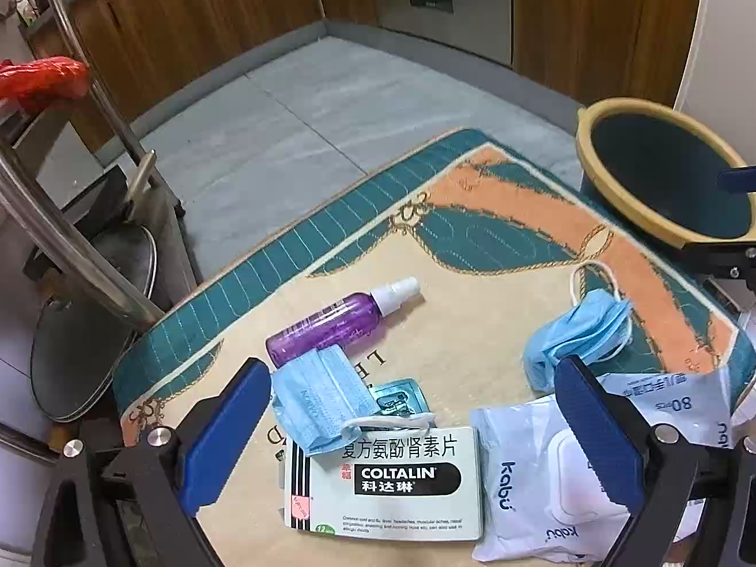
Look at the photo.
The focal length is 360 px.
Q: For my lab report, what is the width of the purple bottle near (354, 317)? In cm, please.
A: 3.1 centimetres.
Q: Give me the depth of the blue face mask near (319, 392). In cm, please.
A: 21.3 centimetres.
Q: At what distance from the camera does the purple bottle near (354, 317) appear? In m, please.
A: 0.255 metres.
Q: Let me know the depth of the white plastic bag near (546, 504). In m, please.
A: 0.160 metres.
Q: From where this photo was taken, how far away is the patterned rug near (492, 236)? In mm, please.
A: 311 millimetres.
